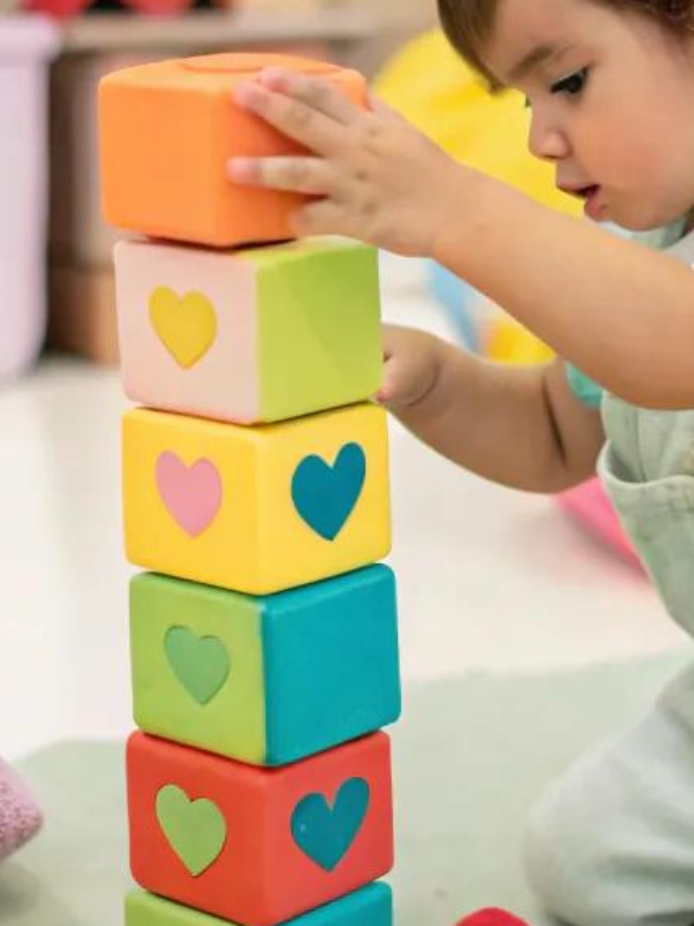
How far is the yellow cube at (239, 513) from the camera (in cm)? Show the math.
Edges: (122, 501), (391, 501)
Physical size ~ 9.5 cm
Size in pixels = 391 - 122 = 269 px
Focal length ~ 2370 px
Distance from the camera = focal length * physical size / size in pixels = 2370 * 9.5 / 269 = 83.7 cm
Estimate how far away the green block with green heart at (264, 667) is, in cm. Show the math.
Edges: (130, 666), (400, 666)
Physical size ~ 9.6 cm
Size in pixels = 400 - 130 = 270 px
Distance from the camera = focal length * physical size / size in pixels = 2370 * 9.6 / 270 = 84.3 cm
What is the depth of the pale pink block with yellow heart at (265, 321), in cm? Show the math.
Edges: (117, 331), (381, 331)
Physical size ~ 9.2 cm
Size in pixels = 381 - 117 = 264 px
Distance from the camera = focal length * physical size / size in pixels = 2370 * 9.2 / 264 = 82.6 cm
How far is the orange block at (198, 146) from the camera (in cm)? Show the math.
Edges: (96, 94), (365, 94)
Physical size ~ 9.2 cm
Size in pixels = 365 - 96 = 269 px
Distance from the camera = focal length * physical size / size in pixels = 2370 * 9.2 / 269 = 81.1 cm
